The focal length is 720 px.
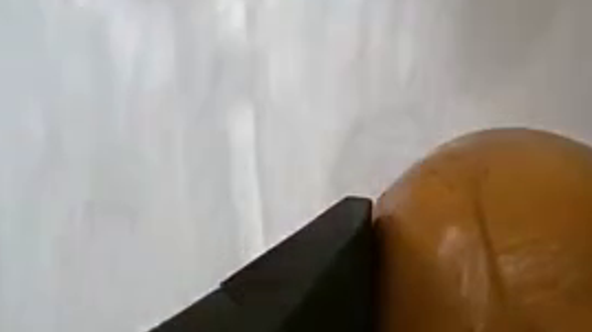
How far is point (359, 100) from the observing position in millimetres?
272

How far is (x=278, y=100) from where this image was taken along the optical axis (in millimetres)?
280

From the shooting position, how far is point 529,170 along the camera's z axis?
90 millimetres

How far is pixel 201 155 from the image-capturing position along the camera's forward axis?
296 millimetres

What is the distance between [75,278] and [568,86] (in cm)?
22.1

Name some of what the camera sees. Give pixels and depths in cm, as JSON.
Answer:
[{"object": "orange round fruit", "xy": [520, 302], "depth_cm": 8.4}]

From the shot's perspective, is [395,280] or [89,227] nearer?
[395,280]

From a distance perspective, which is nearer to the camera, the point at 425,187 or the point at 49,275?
the point at 425,187

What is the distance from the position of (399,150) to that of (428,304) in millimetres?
189

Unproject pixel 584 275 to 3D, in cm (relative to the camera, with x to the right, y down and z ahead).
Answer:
(3.5, 1.4, 8.3)

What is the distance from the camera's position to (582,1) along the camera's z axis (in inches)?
9.31

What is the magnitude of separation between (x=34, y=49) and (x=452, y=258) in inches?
9.54

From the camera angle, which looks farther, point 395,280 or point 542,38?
point 542,38

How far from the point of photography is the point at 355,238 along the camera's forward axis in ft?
0.298

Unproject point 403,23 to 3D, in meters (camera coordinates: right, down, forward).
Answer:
(0.039, -0.052, 0.256)

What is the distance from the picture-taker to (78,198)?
1.040 ft

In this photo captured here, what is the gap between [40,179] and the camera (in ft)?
1.041
